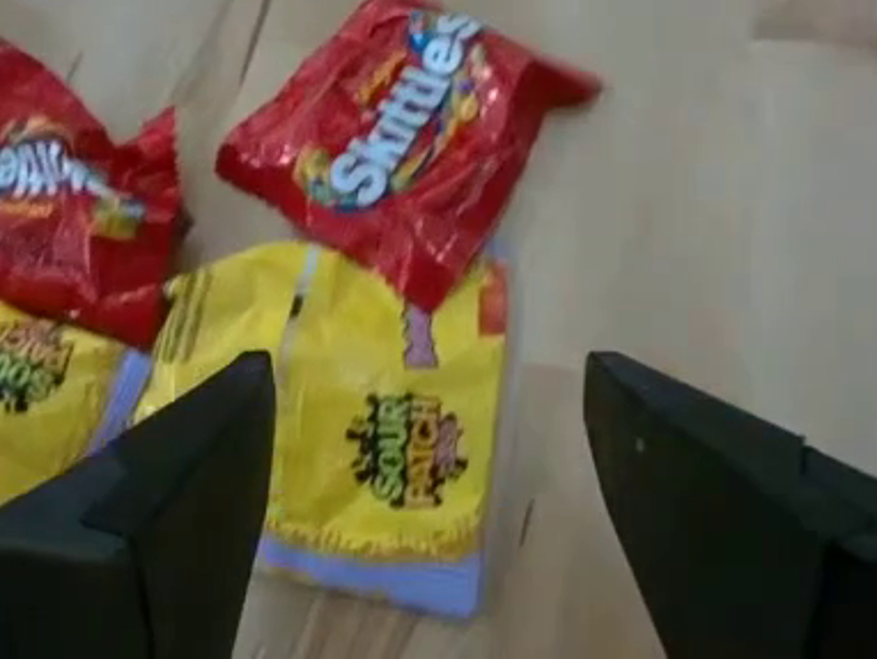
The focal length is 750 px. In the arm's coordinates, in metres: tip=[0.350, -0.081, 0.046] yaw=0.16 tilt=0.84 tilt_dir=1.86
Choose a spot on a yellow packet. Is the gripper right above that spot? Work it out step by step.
Yellow packet: pixel (382, 435)
Spot straight below the gripper: (449, 453)
Error right in the image ≈ -0.014 m
Error up in the image ≈ 0.003 m
Image right, in the arm's axes = (cos(yaw), sin(yaw)) = (cos(0.16), sin(0.16)) = (0.987, 0.159)
Image up, in the arm's axes = (-sin(yaw), cos(yaw)) = (-0.159, 0.987)
Move = error right * image right + error up * image up = -0.014 * (0.987, 0.159) + 0.003 * (-0.159, 0.987) = (-0.014, 0.001) m
Target = tip + move = (0.350, -0.081) + (-0.014, 0.001) = (0.336, -0.080) m
Distance to move = sqrt((-0.014)^2 + 0.001^2) = 0.014 m
Lined up (within 0.02 m)? 0.014 < 0.02, so yes
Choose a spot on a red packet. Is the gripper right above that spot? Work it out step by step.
Red packet: pixel (393, 134)
Spot straight below the gripper: (449, 453)
Error right in the image ≈ -0.009 m
Error up in the image ≈ 0.075 m
Image right, in the arm's axes = (cos(yaw), sin(yaw)) = (cos(0.16), sin(0.16)) = (0.987, 0.159)
Image up, in the arm's axes = (-sin(yaw), cos(yaw)) = (-0.159, 0.987)
Move = error right * image right + error up * image up = -0.009 * (0.987, 0.159) + 0.075 * (-0.159, 0.987) = (-0.021, 0.073) m
Target = tip + move = (0.350, -0.081) + (-0.021, 0.073) = (0.329, -0.008) m
Distance to move = sqrt((-0.021)^2 + 0.073^2) = 0.076 m
Lined up (within 0.02 m)? 0.076 >= 0.02, so no
